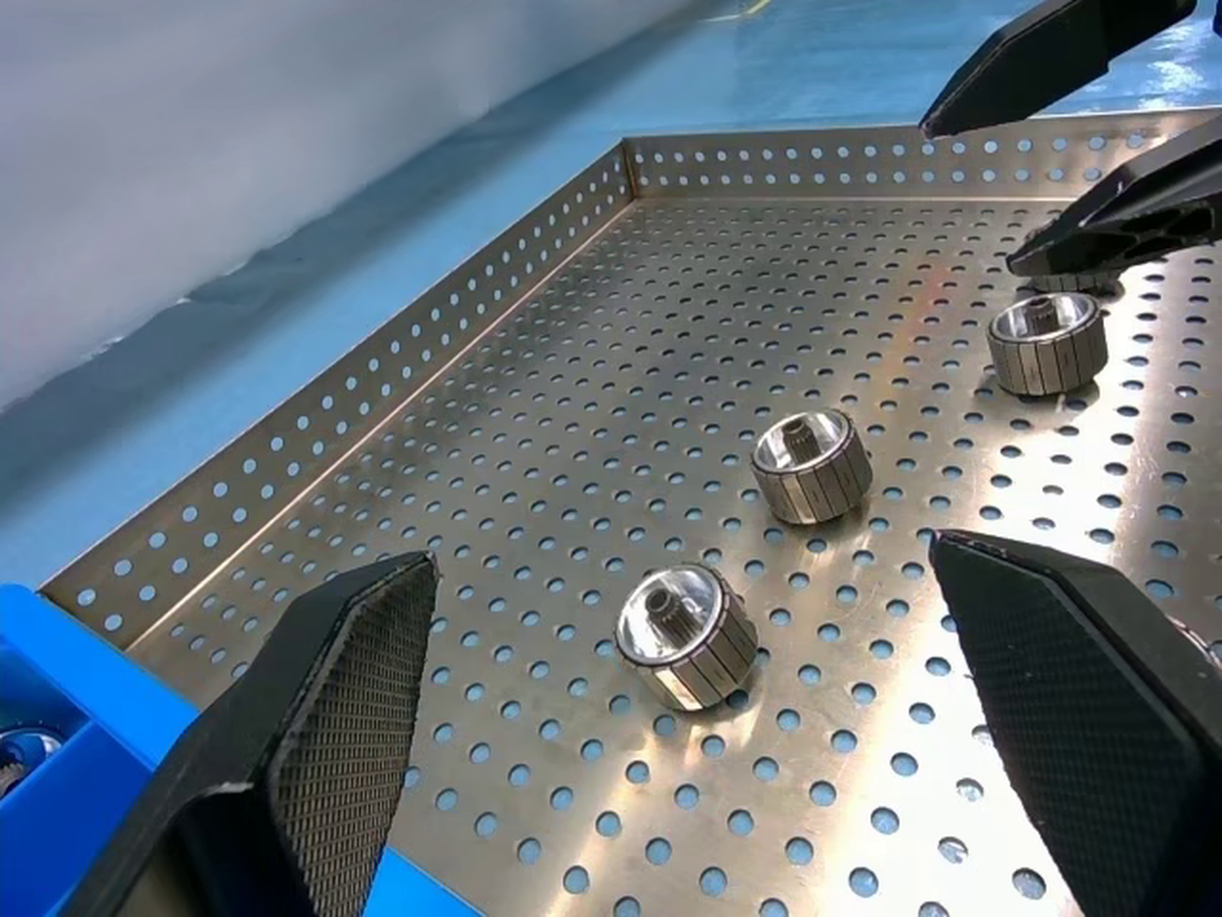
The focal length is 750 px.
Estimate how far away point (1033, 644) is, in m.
0.081
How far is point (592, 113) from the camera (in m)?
0.668
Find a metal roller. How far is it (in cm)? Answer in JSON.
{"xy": [812, 469], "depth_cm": 24.5}
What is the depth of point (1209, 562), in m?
0.214
